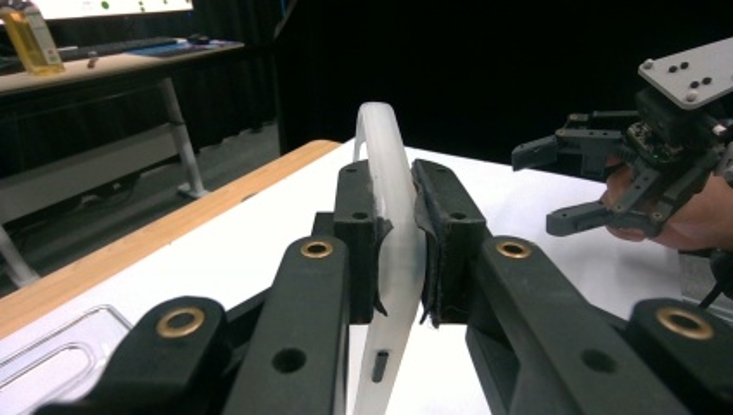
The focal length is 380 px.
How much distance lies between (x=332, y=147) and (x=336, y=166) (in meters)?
0.13

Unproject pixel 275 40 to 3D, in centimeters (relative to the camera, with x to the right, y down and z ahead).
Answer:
(-32.4, -60.6, 135.9)

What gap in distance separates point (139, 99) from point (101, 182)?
44.2 centimetres

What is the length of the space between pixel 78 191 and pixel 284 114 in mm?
873

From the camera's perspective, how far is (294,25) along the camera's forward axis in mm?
1356

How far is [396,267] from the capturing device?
0.09m

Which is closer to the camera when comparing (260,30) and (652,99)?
(652,99)

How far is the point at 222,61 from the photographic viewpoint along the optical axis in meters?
1.22

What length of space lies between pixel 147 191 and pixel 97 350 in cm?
184.9

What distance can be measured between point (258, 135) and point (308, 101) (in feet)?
3.80

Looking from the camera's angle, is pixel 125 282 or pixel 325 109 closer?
pixel 125 282

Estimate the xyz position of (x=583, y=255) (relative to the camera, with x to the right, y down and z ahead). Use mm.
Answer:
(235, 52, 400)

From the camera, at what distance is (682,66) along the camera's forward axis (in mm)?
253

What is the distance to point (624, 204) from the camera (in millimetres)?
269

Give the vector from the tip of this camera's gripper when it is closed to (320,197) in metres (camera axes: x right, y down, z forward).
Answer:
(-0.072, -0.019, 0.409)

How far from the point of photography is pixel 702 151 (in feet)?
0.88

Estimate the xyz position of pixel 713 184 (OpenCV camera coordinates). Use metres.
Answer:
(0.279, -0.018, 0.297)

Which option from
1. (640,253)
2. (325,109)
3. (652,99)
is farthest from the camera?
(325,109)

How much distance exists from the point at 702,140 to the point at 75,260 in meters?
1.81

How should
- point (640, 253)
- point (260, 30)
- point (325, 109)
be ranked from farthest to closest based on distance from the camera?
point (260, 30) → point (325, 109) → point (640, 253)

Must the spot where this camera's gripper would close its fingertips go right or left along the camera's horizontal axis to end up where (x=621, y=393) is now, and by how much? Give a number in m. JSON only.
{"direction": "right", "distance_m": 0.020}

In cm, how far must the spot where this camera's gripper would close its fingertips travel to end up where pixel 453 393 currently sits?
20.8

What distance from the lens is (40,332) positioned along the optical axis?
330 mm

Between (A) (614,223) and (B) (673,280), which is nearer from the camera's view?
(A) (614,223)

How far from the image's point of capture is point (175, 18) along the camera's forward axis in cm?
185.8

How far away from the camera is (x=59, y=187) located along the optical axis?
4.656ft

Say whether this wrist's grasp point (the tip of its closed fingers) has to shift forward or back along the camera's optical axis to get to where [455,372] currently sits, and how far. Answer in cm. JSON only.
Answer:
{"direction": "forward", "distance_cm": 17.0}
